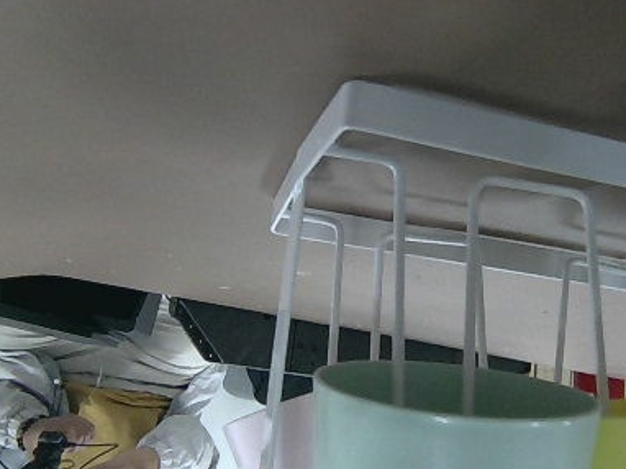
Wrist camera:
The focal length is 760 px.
1. What's the difference between how far the point at (149, 389) is and how far the point at (240, 51) is from the camera? No need to be exact. Say it as you would aloud.
One hundred forty centimetres.
2. What's the difference between how far the point at (543, 174) is and how far the point at (167, 40) is from the camera? No need to be exact. Say it as you would aloud.
Five centimetres.
3. What's the difference between how far the point at (612, 235) is and how far the point at (513, 379) is from the camera? No need to be exact. Say it as you would aloud.
Nine centimetres.
4. Give the depth of the point at (204, 58) relative to the camera. No need to be exact. Say it as you would aloud.
Twenty-one centimetres.
